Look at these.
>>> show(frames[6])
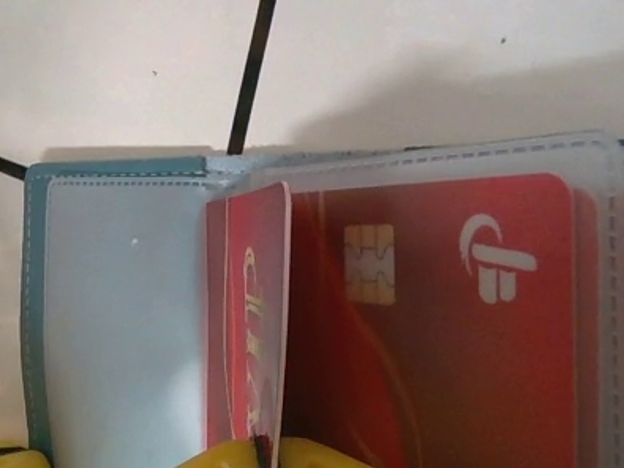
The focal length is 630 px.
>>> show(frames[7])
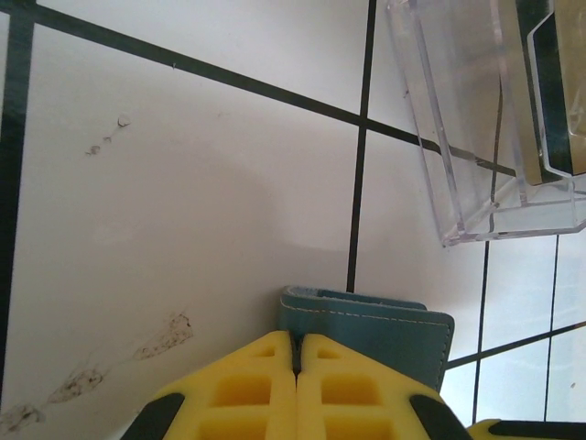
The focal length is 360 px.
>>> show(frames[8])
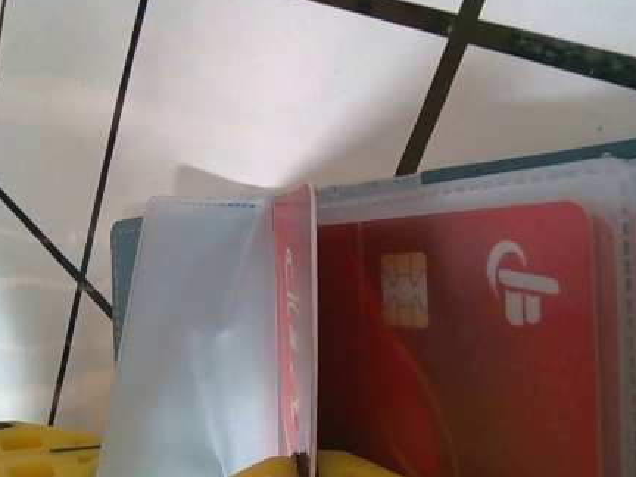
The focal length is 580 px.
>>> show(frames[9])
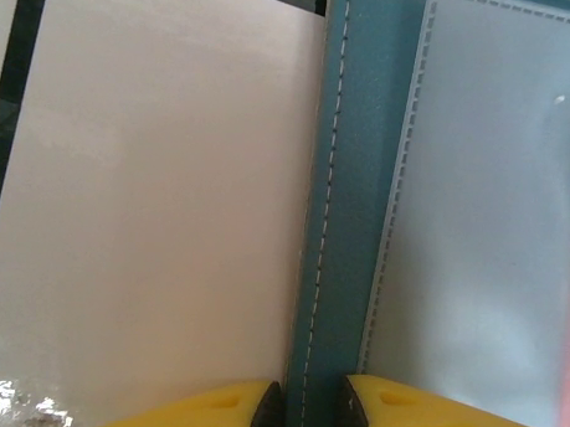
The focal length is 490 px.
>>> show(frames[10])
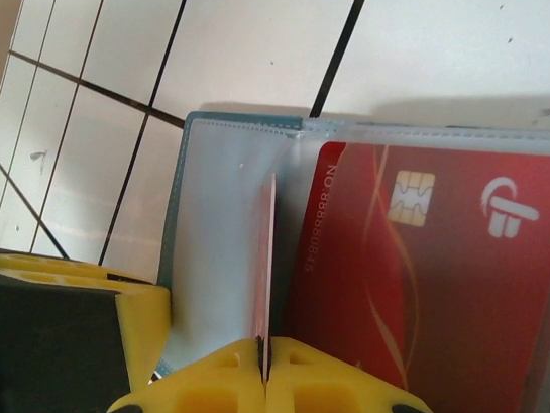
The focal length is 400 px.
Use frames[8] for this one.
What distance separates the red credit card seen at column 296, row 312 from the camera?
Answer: 10.4 centimetres, roughly.
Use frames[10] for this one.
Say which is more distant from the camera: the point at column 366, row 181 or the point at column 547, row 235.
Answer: Probably the point at column 366, row 181.
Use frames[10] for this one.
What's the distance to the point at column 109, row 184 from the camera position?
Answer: That's 20.8 centimetres.
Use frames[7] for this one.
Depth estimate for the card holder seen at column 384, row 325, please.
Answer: 10.6 centimetres or so.
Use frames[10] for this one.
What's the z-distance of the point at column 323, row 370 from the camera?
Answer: 7.4 centimetres or so.
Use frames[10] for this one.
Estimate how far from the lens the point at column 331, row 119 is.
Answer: It's about 11.9 centimetres away.
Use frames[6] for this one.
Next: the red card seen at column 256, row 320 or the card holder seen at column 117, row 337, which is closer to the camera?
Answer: The red card, it seems.
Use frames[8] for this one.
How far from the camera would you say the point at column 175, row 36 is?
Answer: It's 15.2 centimetres away.
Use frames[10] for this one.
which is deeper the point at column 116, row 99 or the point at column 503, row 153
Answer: Looks like the point at column 116, row 99.
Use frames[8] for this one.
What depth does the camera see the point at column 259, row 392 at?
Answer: Roughly 12.8 centimetres from the viewpoint.
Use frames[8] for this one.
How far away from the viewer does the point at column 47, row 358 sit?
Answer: It's 20.2 centimetres away.
